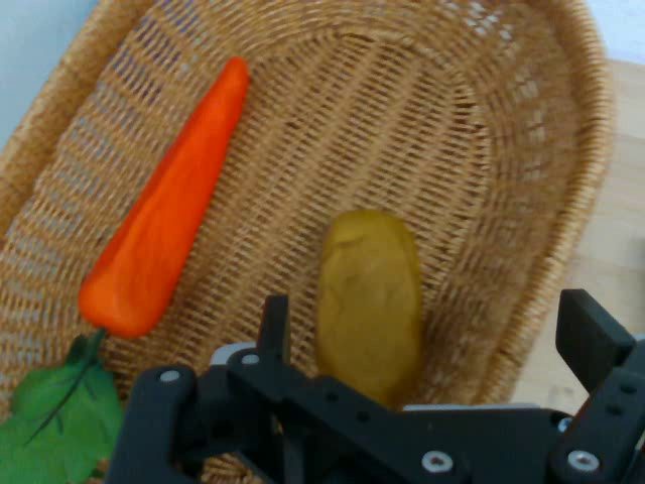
What is the distance between the carrot at (165, 228) and the spot at (42, 355), measured point to point? Report lengths in centimetres.
Roughly 10.0cm
Tell me how far into the scene the potato sits, measured from the camera. Report lengths in centimetres.
Roughly 26.3cm
Please tell me the depth of the basket floor at (403, 131) as seen from the camera. Report lengths in centimetres.
Roughly 34.5cm
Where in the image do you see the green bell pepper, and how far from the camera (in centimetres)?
No green bell pepper in this image
